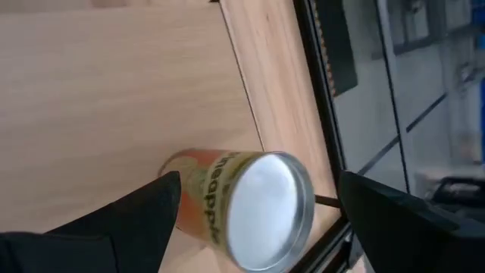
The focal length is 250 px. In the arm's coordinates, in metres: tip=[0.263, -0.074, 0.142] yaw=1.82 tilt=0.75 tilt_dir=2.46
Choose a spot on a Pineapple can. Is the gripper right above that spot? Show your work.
Pineapple can: at (242, 202)
Spot straight below the gripper: (241, 177)
Error right in the image ≈ 0.001 m
Error up in the image ≈ -0.013 m
Image right, in the arm's axes = (cos(yaw), sin(yaw)) = (cos(1.82), sin(1.82)) = (-0.247, 0.969)
Image up, in the arm's axes = (-sin(yaw), cos(yaw)) = (-0.969, -0.247)
Move = error right · image right + error up · image up = 0.001 · (-0.247, 0.969) + (-0.013) · (-0.969, -0.247) = (0.012, 0.004) m
Target = tip + move = (0.263, -0.074) + (0.012, 0.004) = (0.275, -0.070) m
Length of the move = √(0.012² + 0.004²) = 0.013 m
Lined up (within 0.02 m)? 0.013 < 0.02, so yes
